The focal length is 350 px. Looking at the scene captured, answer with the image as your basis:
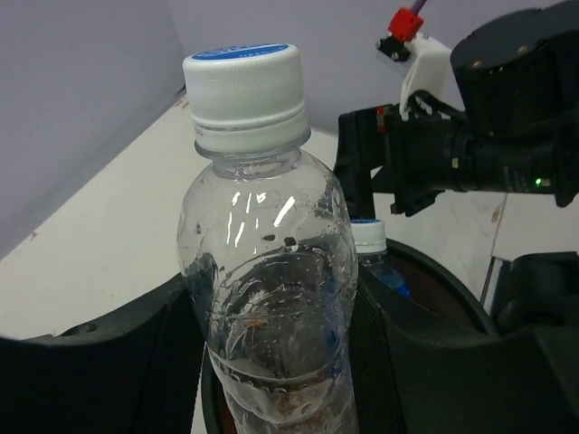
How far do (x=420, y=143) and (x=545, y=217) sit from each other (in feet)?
1.341

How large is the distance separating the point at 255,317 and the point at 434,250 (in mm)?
499

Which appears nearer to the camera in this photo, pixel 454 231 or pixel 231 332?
pixel 231 332

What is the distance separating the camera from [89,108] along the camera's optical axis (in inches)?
25.89

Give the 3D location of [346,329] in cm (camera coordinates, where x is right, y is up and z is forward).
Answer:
(1.6, -3.5, 11.2)

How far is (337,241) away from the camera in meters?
0.104

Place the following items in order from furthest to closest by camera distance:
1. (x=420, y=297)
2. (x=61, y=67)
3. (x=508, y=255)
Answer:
(x=61, y=67), (x=508, y=255), (x=420, y=297)

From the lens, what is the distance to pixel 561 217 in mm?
558

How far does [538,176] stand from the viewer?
0.756 ft

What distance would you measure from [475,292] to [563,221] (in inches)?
8.02

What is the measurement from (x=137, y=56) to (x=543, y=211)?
80.3cm

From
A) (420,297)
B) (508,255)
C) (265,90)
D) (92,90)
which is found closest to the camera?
(265,90)

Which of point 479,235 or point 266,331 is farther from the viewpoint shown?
point 479,235

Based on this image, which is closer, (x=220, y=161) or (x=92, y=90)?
(x=220, y=161)

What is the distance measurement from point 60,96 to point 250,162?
0.672 metres

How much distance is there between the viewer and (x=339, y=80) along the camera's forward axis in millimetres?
673

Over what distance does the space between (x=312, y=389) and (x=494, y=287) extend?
1.584ft

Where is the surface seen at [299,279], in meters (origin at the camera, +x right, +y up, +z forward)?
(0.001, -0.017, 0.098)

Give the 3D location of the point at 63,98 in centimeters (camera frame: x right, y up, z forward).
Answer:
(-40.6, 21.3, 61.0)

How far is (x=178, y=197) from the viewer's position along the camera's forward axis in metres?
0.630

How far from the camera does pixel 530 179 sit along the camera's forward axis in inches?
9.24

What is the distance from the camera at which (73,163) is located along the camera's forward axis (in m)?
0.671

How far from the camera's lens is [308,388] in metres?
0.110
